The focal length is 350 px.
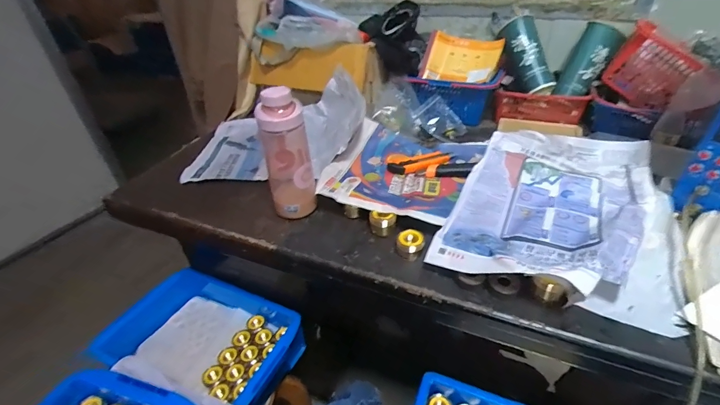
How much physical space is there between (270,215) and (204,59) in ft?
2.064

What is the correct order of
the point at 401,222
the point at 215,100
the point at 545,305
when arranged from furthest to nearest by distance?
the point at 215,100, the point at 401,222, the point at 545,305

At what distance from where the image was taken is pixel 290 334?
679mm

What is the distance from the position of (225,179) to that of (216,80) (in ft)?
1.622

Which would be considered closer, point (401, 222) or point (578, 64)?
point (401, 222)

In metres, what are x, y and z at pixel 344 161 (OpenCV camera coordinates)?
(-0.030, -0.080, 0.694)

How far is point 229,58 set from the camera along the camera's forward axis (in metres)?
1.060

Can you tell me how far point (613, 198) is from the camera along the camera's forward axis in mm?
554

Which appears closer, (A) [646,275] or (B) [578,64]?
(A) [646,275]

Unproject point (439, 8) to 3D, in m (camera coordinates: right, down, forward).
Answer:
(0.202, -0.492, 0.900)

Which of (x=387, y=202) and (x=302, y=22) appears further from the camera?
(x=302, y=22)

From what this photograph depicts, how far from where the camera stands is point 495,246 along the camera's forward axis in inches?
18.97

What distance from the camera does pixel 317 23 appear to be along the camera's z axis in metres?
0.785

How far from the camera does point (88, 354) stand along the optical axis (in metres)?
0.678

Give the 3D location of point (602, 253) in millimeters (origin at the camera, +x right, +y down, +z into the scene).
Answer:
(294, 62, 430)

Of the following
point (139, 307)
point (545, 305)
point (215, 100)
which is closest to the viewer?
point (545, 305)

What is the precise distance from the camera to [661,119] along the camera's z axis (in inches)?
27.19

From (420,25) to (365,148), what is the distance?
42.4cm

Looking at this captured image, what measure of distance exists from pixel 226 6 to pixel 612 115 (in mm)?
981

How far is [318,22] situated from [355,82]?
15.8 centimetres

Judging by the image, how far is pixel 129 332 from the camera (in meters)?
0.744

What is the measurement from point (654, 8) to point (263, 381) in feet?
3.500

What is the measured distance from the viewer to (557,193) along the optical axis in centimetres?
58.1
